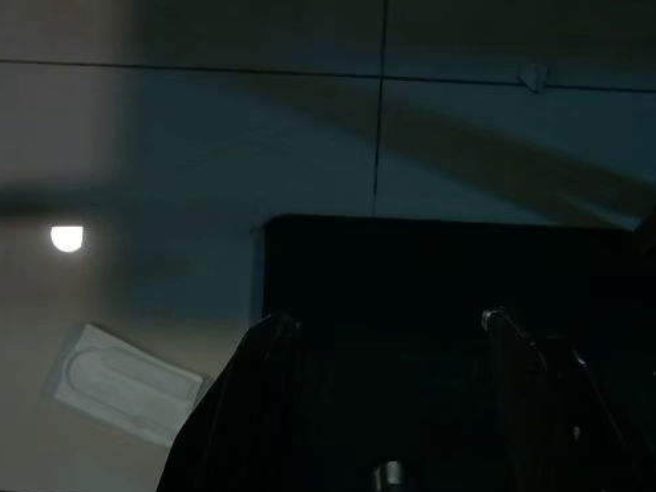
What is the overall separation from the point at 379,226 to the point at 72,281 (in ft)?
1.359

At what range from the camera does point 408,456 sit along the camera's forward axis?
67.2cm

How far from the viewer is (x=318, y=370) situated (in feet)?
2.279

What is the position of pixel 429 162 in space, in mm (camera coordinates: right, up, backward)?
(137, 111, -726)

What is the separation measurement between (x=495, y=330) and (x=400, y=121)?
2.180 feet

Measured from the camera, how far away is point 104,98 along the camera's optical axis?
0.779 metres

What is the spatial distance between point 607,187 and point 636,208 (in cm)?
4.6

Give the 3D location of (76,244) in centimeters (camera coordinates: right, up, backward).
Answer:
(-33.7, 0.1, -73.4)

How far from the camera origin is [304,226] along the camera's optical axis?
72.1 cm

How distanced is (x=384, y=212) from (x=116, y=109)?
40.7cm

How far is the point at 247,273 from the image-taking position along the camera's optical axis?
715mm

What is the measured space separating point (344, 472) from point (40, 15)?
0.776m

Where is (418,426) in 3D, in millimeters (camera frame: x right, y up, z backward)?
(115, -228, -677)

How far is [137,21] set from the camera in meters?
0.800

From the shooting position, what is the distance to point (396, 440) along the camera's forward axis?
67.6 cm

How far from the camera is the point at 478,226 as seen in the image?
71.0 centimetres

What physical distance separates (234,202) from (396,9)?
0.356 meters

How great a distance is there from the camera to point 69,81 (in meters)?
0.787
